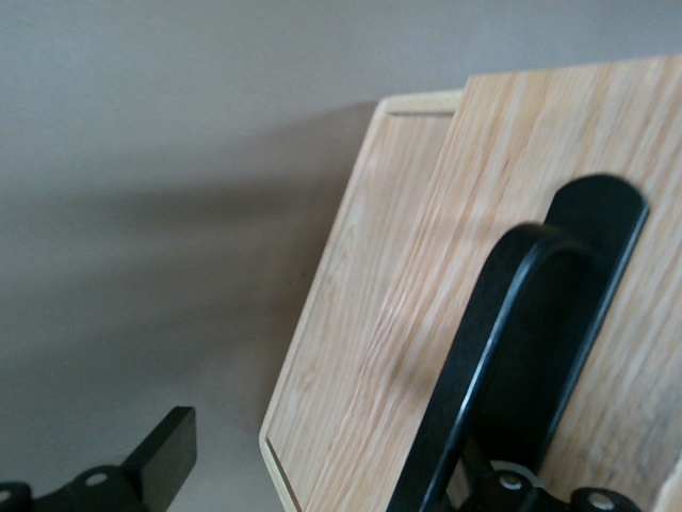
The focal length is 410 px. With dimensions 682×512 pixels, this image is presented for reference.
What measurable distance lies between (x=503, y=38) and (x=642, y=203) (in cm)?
34.9

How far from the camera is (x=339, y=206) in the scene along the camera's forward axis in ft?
1.235

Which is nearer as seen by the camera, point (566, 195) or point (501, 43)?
point (566, 195)

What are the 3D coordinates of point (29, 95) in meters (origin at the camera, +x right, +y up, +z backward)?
(-0.193, 0.102, -0.252)

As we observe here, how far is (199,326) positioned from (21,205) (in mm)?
151

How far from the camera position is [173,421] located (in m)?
0.133

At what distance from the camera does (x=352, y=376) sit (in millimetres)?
302

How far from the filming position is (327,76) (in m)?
0.333

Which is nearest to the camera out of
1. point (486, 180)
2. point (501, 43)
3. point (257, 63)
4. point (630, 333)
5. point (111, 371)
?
point (630, 333)

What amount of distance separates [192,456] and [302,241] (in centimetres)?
24.2

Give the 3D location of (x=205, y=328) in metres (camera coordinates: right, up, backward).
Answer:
(-0.119, -0.057, -0.353)

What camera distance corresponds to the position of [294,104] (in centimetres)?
32.8

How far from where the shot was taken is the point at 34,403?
307 mm

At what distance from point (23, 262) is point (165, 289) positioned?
0.092m

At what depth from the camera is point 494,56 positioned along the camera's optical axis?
0.400 meters

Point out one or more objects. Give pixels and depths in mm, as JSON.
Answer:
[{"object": "handle", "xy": [501, 319], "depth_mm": 110}]

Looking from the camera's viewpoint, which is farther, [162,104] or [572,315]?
[162,104]

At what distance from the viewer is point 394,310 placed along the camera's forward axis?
0.655 feet
